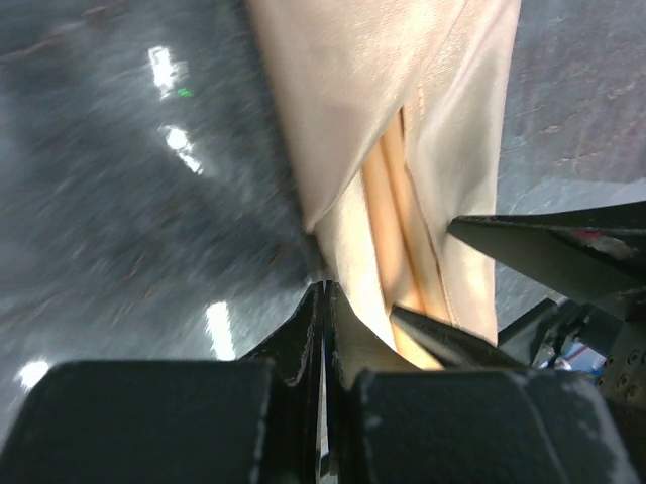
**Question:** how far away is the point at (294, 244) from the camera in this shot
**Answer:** approximately 5.5in

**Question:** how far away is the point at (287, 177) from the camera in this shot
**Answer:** approximately 4.9in

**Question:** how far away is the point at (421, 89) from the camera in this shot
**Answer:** approximately 5.3in

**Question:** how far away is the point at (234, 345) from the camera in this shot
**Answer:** approximately 5.7in

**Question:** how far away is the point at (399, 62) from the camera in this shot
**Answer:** approximately 4.5in

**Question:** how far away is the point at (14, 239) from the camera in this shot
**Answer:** approximately 3.5in

